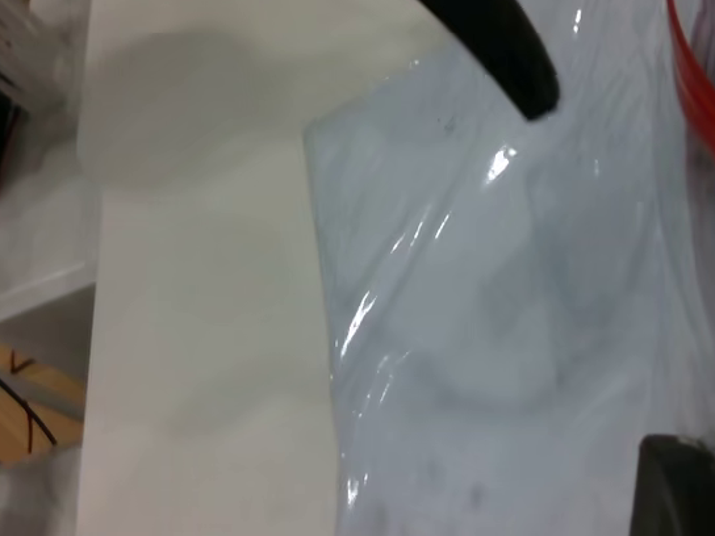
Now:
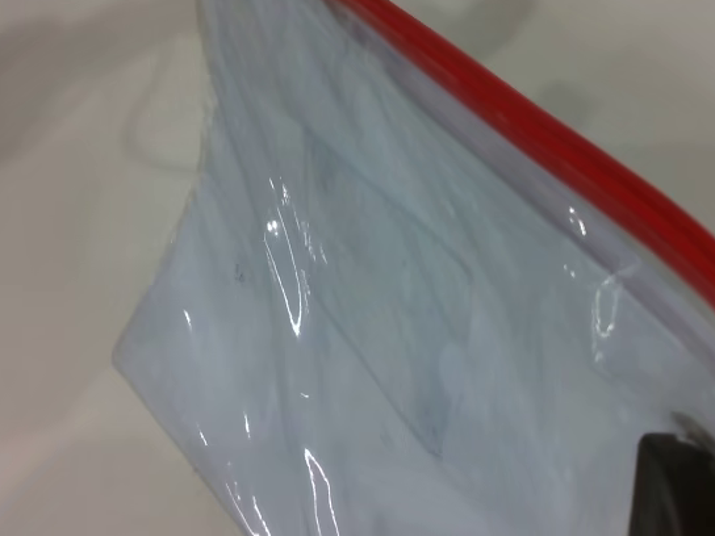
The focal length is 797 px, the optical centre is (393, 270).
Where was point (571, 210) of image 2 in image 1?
out of view
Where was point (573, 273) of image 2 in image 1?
out of view
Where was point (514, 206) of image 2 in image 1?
out of view
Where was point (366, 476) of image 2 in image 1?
out of view
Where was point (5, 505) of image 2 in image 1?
[170, 500]
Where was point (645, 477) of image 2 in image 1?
on the gripper
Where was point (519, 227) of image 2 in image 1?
out of view
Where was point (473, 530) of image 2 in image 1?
out of view
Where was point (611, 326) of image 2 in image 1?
out of view
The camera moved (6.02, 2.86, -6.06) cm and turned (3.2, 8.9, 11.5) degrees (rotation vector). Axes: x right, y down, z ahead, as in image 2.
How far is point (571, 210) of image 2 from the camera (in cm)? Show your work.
Same point in image 1: out of view, so can't triangulate
Depth ≈ 32.7 cm
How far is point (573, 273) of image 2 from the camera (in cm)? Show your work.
Same point in image 1: out of view, so can't triangulate
Depth ≈ 31.8 cm
